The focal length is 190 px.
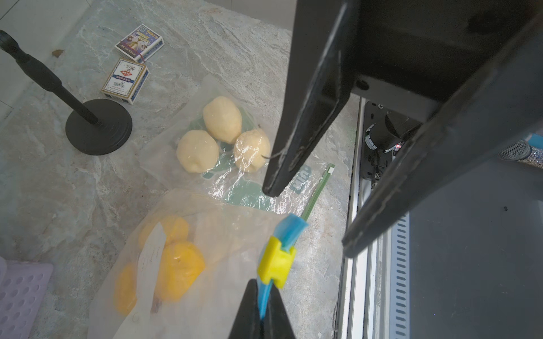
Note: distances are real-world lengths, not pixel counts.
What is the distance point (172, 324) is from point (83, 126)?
0.377 metres

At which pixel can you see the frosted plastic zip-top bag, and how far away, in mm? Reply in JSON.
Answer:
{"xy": [223, 235], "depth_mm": 354}

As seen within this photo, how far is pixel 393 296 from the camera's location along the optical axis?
1.180ft

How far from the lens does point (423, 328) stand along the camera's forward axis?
1.153 ft

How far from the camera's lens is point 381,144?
410mm

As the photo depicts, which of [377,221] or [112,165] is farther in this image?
[112,165]

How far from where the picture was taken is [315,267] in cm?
36.1

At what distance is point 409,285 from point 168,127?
57.2cm

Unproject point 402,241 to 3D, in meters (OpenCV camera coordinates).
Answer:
(0.289, 0.125, 0.394)

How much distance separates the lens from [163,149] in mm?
386

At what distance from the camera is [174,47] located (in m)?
0.463

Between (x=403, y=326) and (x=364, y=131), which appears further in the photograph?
(x=364, y=131)

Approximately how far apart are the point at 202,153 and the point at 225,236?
149 mm

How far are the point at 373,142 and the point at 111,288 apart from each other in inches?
22.12

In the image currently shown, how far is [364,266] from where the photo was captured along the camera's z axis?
1.214ft

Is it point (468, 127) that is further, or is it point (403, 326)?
point (403, 326)

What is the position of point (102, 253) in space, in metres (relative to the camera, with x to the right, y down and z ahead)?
(-0.272, 0.121, 0.320)

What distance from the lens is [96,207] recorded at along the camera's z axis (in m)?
0.339
